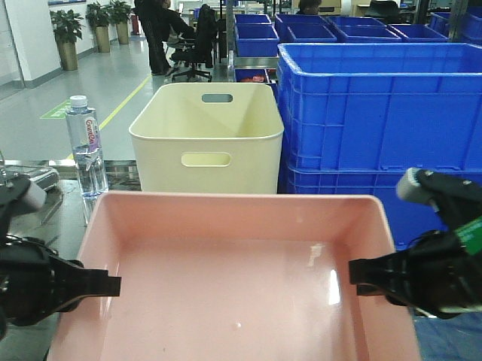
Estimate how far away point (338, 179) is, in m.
0.62
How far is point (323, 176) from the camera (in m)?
0.62
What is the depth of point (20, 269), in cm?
30.3
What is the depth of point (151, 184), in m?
0.60
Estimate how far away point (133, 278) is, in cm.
46.4
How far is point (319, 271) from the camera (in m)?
0.47
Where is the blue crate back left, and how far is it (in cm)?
(255, 41), 304.0 cm
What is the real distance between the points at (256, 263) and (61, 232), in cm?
47.2
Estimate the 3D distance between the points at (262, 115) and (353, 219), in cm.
48.9
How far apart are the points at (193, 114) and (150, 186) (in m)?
0.35
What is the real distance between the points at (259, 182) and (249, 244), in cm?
13.5
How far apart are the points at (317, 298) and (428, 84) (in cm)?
35.9
